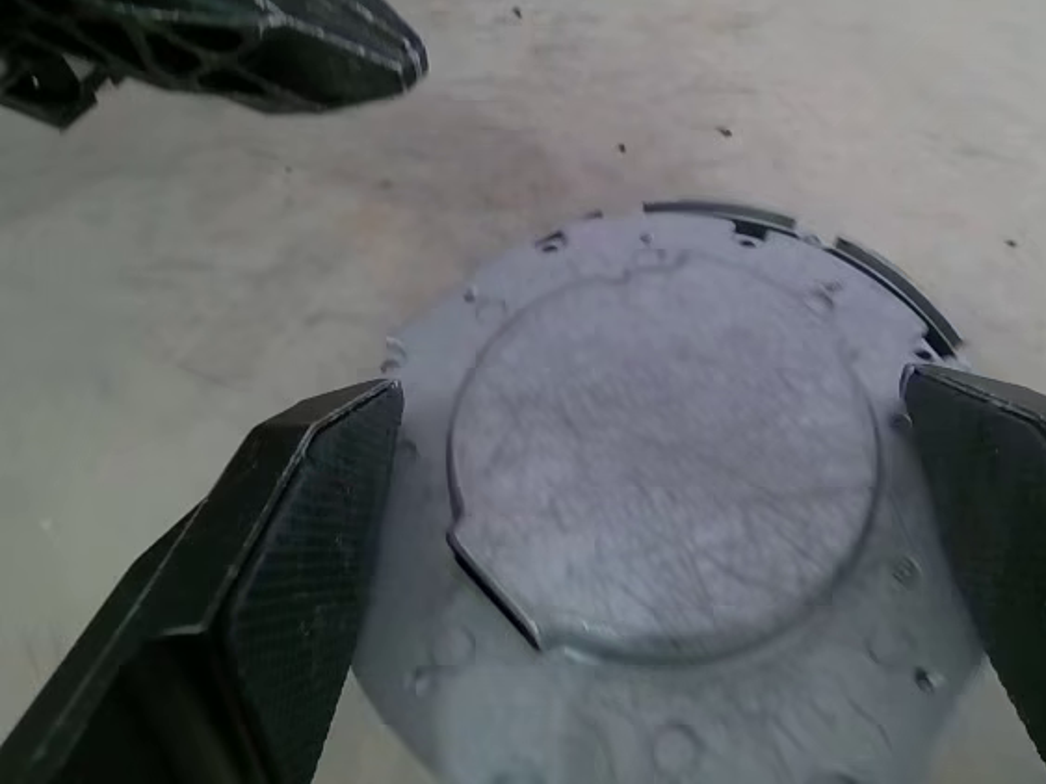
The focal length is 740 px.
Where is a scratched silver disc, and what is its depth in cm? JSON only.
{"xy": [662, 569], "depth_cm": 8.4}
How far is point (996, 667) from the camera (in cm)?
7.4
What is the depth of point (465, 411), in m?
0.101
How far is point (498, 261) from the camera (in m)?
0.119
